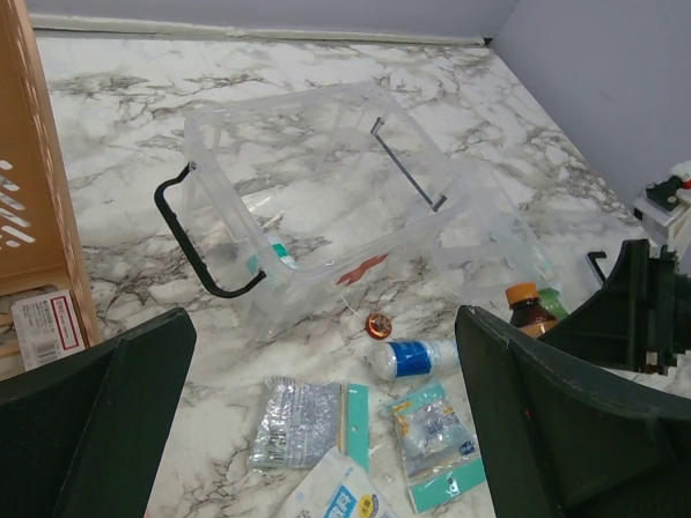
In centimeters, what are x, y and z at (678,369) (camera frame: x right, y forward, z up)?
(43.2, 58.0, -14.3)

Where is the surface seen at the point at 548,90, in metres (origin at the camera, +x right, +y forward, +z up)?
(0.387, 0.862, 0.322)

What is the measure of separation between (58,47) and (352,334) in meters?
0.442

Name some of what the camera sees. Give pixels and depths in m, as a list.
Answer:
- blue-labelled white roll (417, 357): 0.405 m
- small copper tin (379, 324): 0.441 m
- loose packets (301, 422): 0.356 m
- black handle (191, 249): 0.325 m

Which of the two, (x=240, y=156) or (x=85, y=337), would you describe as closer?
(x=85, y=337)

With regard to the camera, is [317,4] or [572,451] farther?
[317,4]

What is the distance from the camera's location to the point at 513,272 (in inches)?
22.11

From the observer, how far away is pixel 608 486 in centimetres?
6.6

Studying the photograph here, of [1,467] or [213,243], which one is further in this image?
[213,243]

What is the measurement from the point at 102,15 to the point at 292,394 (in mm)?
501

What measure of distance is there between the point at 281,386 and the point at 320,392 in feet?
0.110

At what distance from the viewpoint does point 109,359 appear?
3.85 inches

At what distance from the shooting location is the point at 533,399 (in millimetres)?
92

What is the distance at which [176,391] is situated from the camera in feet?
0.442

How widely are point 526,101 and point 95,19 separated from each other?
0.687 metres

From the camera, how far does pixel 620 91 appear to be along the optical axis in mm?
758

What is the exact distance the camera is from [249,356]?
0.383m

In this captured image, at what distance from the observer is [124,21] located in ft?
1.791
